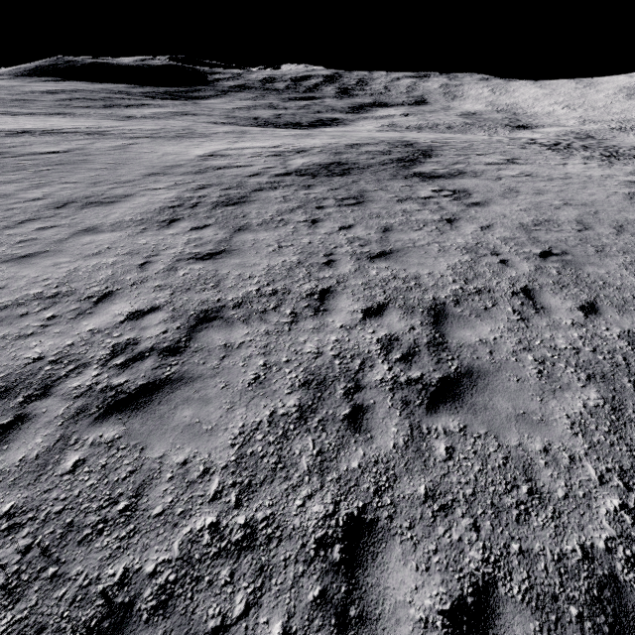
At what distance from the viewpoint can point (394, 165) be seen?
16578 mm

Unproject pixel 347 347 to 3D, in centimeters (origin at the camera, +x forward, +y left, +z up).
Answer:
(498, -47, -47)

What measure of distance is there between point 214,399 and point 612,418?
5125 mm

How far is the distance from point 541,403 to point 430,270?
11.9ft

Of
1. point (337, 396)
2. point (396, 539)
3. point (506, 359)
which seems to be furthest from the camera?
point (506, 359)

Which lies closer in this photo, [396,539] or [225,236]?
[396,539]

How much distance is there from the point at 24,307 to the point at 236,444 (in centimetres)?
502

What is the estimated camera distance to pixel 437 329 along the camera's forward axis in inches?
212

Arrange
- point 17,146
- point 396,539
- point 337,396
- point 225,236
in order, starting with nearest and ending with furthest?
point 396,539 → point 337,396 → point 225,236 → point 17,146

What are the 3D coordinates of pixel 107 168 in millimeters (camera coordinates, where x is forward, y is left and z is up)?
(14422, 9532, 6783)

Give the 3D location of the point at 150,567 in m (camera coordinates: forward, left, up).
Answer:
(2.76, 1.45, -2.17)

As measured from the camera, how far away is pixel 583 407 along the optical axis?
13.7ft

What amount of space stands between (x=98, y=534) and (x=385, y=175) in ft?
50.5

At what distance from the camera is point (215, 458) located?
3518mm

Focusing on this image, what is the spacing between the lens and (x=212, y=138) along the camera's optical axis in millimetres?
23000

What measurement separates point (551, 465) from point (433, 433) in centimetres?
128

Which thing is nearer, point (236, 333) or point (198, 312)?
point (236, 333)

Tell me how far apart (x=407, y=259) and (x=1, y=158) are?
66.0ft

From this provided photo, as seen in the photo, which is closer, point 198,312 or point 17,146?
point 198,312

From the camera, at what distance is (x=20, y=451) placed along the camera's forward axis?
3.53 metres

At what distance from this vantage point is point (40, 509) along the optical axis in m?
3.08

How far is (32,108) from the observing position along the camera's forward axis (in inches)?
2945

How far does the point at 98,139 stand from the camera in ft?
68.1
